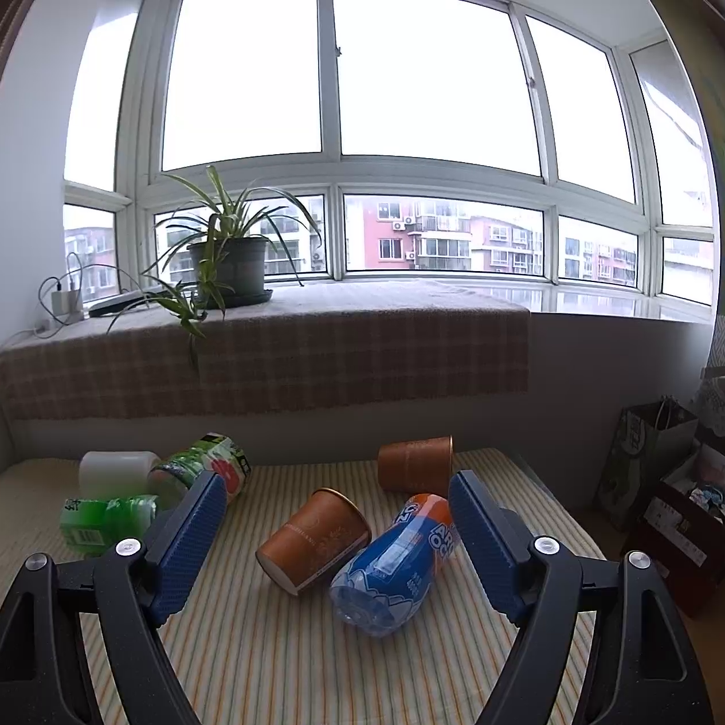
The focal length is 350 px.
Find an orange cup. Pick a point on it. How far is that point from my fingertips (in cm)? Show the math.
Where the fingertips would meet: at (340, 479), depth ≈ 12.9 cm
Orange cup: at (416, 466), depth ≈ 36.7 cm
Ahead = object depth − fingertip depth = 36.7 − 12.9 = 23.8 cm
Right of the fingertips ≈ 8.3 cm
Down from the fingertips ≈ 5.5 cm
Total distance = √(ahead² + right² + down²) = √(23.8² + 8.3² + 5.5²) = 25.8 cm
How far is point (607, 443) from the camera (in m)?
0.571
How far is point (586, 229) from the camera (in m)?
1.161
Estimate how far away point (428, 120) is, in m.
1.010
